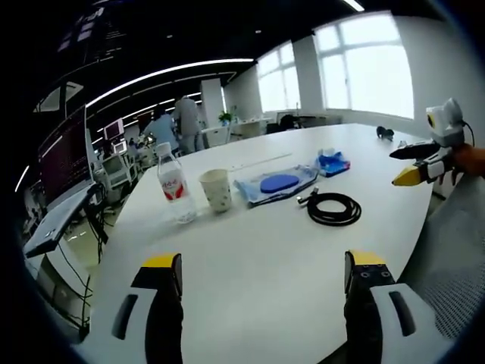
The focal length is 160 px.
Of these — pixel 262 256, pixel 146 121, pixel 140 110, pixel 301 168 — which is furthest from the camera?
pixel 140 110

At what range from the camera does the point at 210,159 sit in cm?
79.2

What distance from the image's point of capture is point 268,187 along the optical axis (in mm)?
400

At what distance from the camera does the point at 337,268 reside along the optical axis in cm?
18.2

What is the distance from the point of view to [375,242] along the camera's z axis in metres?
0.200

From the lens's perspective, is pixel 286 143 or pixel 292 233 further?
pixel 286 143

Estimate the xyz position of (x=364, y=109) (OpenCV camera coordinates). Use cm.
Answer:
(165.1, -120.1, 187.4)

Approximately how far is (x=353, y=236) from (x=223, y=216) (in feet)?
0.837

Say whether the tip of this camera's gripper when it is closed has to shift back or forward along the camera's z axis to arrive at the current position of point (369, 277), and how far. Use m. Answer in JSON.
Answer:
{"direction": "back", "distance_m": 0.067}

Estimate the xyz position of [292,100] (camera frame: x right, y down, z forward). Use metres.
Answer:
(0.796, -2.000, 3.271)

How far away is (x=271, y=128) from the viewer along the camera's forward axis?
2832 millimetres

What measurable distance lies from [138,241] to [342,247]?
40.7cm

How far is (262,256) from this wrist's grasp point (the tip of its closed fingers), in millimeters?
118

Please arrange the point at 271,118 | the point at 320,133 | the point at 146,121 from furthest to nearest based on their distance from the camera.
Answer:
the point at 271,118, the point at 146,121, the point at 320,133

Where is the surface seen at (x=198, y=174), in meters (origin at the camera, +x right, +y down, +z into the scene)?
(-0.236, -0.049, 0.607)

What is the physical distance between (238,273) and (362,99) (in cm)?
274.2

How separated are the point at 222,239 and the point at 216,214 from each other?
0.273ft

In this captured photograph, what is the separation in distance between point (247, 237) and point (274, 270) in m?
0.086

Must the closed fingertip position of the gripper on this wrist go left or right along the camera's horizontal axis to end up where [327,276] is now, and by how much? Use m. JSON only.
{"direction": "right", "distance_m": 0.096}

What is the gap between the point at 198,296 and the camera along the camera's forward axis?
169 mm

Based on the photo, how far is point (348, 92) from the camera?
198.9 centimetres

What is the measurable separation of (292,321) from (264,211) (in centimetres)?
22.6

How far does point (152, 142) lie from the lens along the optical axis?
86.11 inches

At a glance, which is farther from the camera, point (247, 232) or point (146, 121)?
point (146, 121)

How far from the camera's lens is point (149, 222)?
341mm

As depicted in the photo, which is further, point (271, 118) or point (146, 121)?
point (271, 118)

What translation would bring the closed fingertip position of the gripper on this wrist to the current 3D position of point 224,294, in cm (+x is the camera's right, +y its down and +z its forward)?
(-4.1, 9.0, 4.9)
